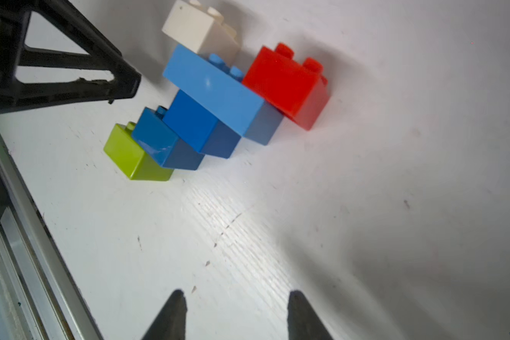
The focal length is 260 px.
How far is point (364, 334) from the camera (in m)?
0.12
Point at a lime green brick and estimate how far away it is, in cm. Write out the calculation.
Position in the image: (129, 156)
Opposite edges: (112, 129), (155, 180)
Size in the image = √((155 − 112)² + (180 − 129)²) = 67 px
Real size ≈ 4.0 cm
Distance = focal length × real size ÷ size in the image = 260 × 4.0 ÷ 67 = 15.5 cm
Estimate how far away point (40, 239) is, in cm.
24.1
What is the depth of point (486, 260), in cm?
10.2
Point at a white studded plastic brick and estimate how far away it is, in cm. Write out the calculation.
Position in the image: (195, 27)
Opposite edges: (169, 13), (239, 48)
Size in the image = √((239 − 169)² + (48 − 13)²) = 78 px
Real size ≈ 4.3 cm
Distance = focal length × real size ÷ size in the image = 260 × 4.3 ÷ 78 = 14.3 cm
